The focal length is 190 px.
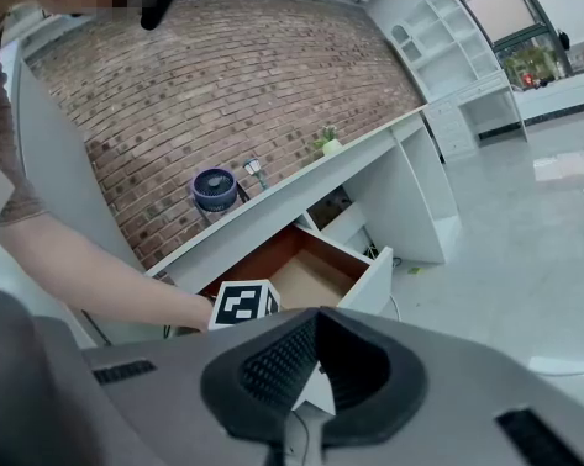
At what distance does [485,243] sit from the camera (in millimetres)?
653

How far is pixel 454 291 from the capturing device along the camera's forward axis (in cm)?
62.1

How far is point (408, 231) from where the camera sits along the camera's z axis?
2.739 feet

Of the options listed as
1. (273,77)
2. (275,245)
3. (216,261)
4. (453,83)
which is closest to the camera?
(216,261)

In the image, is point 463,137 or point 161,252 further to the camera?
point 463,137

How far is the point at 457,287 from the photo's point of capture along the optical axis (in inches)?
24.52

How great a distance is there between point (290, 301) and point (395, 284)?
27.89 inches

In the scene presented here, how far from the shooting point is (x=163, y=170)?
0.772 m

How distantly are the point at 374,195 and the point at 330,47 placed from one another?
4.814 ft

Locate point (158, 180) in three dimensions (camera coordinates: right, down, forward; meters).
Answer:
(-0.622, -0.229, 0.765)

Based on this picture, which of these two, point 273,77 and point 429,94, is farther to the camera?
point 429,94

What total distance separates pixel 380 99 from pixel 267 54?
1.119m

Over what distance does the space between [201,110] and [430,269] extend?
4.767ft

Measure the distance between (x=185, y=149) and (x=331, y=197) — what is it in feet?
2.712

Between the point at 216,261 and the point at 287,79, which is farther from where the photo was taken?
the point at 287,79

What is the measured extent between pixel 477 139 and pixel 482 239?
1.807 m

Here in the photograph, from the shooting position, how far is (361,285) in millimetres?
242

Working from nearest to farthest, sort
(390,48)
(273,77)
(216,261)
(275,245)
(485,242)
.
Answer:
1. (216,261)
2. (275,245)
3. (485,242)
4. (273,77)
5. (390,48)

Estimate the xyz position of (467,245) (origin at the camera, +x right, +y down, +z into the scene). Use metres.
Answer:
(0.912, 0.088, 0.736)

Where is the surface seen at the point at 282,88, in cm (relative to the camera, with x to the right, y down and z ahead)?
(-8.7, -91.8, 99.8)

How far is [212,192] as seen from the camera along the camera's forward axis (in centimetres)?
58.8

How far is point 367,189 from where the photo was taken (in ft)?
2.889

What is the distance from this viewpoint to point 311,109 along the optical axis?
3.555ft
